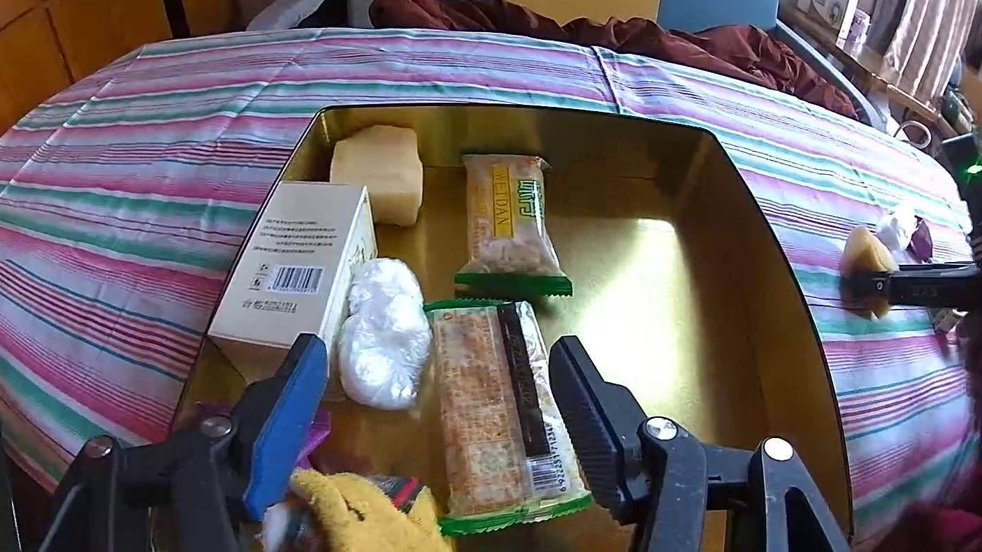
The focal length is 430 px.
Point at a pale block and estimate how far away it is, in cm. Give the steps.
Pixel: (380, 172)
Edges: (329, 172), (422, 177)
Size in pixels = √((422 − 329)² + (177 − 172)²) = 93 px
Real size ≈ 5.7 cm
Depth = focal length × real size / size in pixels = 430 × 5.7 / 93 = 26.4 cm
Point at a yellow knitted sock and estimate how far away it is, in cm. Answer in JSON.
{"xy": [370, 550], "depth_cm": 8.7}
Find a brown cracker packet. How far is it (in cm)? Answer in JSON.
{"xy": [502, 403], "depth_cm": 16.2}
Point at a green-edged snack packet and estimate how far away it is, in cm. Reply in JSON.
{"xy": [506, 221], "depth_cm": 23.6}
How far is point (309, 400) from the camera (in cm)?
9.8
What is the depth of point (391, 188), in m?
0.24
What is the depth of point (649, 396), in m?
0.18
